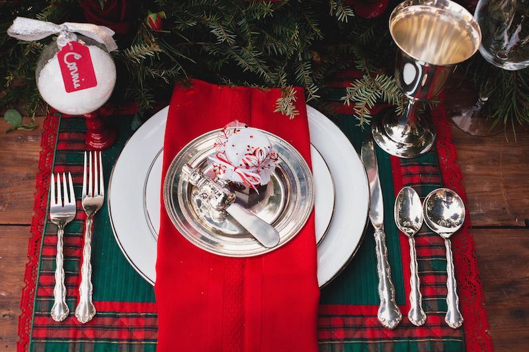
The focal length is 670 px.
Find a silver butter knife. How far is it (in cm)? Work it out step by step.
Position in the image: (377, 222)
Edges: (367, 137), (391, 328)
Apparent size = sqrt((391 - 367)^2 + (328 - 137)^2) = 193 px
Physical size: about 19.9 cm
Distance from the camera = focal length * physical size / apparent size = 670 * 19.9 / 193 = 69.1 cm
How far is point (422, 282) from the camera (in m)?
0.69
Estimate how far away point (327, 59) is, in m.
0.78
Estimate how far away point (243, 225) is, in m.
0.67
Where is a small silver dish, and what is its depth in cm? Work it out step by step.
Position in the image: (264, 205)
Edges: (164, 203), (313, 198)
Apparent size = sqrt((313 - 164)^2 + (203 - 198)^2) = 149 px
Physical size: about 15.0 cm
Distance from the camera = focal length * physical size / apparent size = 670 * 15.0 / 149 = 67.4 cm
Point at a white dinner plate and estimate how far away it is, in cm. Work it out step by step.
Position in the image: (328, 203)
Edges: (108, 197), (367, 197)
Apparent size = 367 - 108 = 259 px
Physical size: about 26.3 cm
Distance from the camera = focal length * physical size / apparent size = 670 * 26.3 / 259 = 68.0 cm
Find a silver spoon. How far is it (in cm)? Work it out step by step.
Position in the image: (409, 229)
Edges: (406, 187), (418, 325)
Apparent size = sqrt((418 - 406)^2 + (325 - 187)^2) = 139 px
Physical size: about 14.8 cm
Distance from the camera = focal length * physical size / apparent size = 670 * 14.8 / 139 = 71.3 cm
